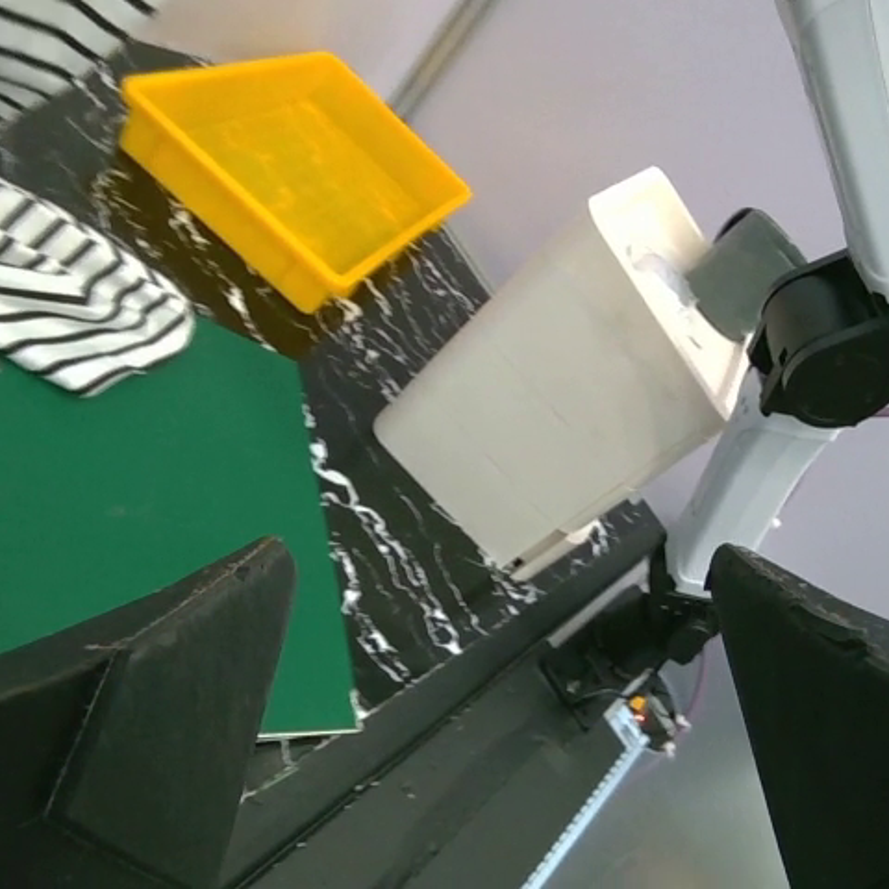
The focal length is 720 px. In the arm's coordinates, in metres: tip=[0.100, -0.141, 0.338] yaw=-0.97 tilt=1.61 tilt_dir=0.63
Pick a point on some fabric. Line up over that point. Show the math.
Fabric: at (39, 286)
Spot straight below the gripper: (59, 869)
Error right in the image ≈ -0.138 m
Error up in the image ≈ 0.253 m
Image right, in the arm's axes = (cos(yaw), sin(yaw)) = (cos(-0.97), sin(-0.97)) = (0.565, -0.825)
Image up, in the arm's axes = (-sin(yaw), cos(yaw)) = (0.825, 0.565)
Move = error right * image right + error up * image up = -0.138 * (0.565, -0.825) + 0.253 * (0.825, 0.565) = (0.131, 0.257) m
New position = tip + move = (0.100, -0.141) + (0.131, 0.257) = (0.231, 0.116) m
Length of the move = sqrt(0.131^2 + 0.257^2) = 0.288 m
Already lined up (within 0.02 m)? 0.288 >= 0.02, so no
